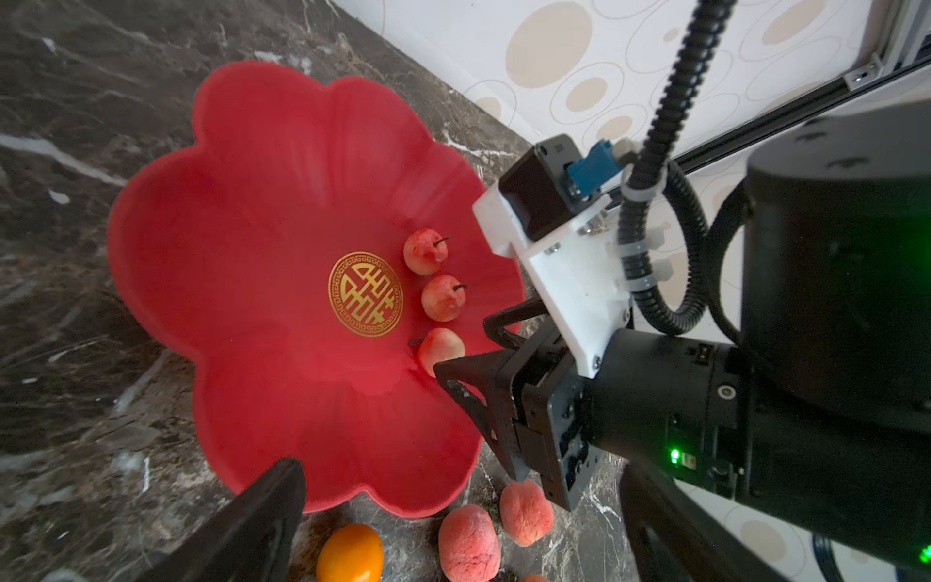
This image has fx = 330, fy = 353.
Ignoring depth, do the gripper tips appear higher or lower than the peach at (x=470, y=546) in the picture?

higher

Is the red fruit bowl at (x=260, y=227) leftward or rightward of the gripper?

left

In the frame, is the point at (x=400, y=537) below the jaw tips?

yes

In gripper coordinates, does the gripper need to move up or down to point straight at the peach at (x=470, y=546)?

down

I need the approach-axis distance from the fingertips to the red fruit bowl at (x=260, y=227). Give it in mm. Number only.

123

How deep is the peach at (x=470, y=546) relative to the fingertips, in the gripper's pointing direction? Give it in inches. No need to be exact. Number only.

2

